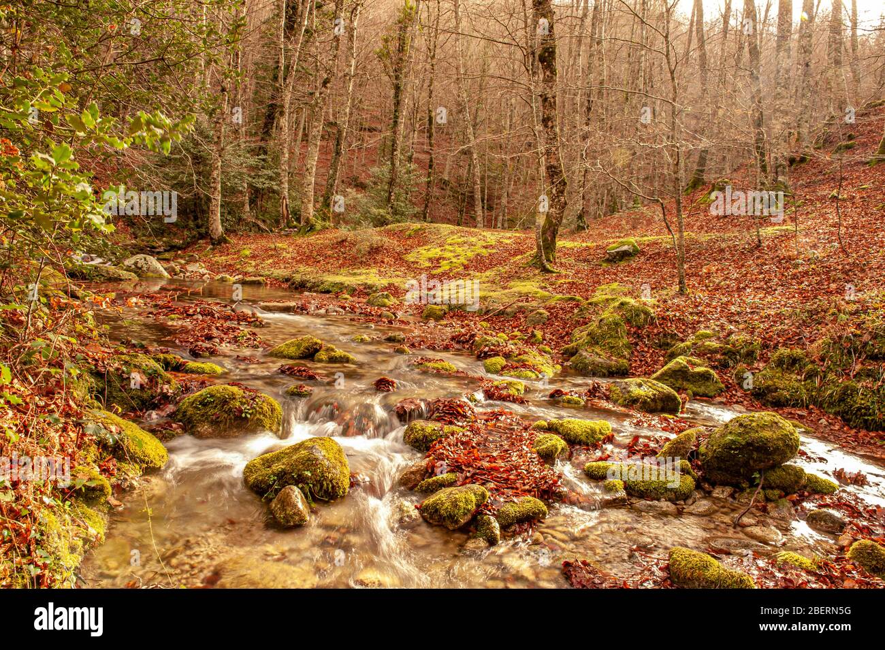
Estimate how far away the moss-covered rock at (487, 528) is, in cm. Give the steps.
Edge pixels: (489, 514), (489, 545)
True span ~ 30.5 cm
Apparent span = 545 - 514 = 31 px
Focal length ~ 440 px
Distance = focal length * true span / apparent span = 440 * 30.5 / 31 = 432.9 cm
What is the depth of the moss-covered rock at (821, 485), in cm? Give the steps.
Edge pixels: (805, 479), (838, 489)
True span ~ 39.0 cm
Apparent span = sqrt((838 - 805)**2 + (489 - 479)**2) = 34 px
Distance = focal length * true span / apparent span = 440 * 39.0 / 34 = 504.7 cm
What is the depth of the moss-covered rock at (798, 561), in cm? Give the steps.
Edge pixels: (776, 555), (816, 565)
True span ~ 36.5 cm
Apparent span = sqrt((816 - 776)**2 + (565 - 555)**2) = 41 px
Distance = focal length * true span / apparent span = 440 * 36.5 / 41 = 391.7 cm
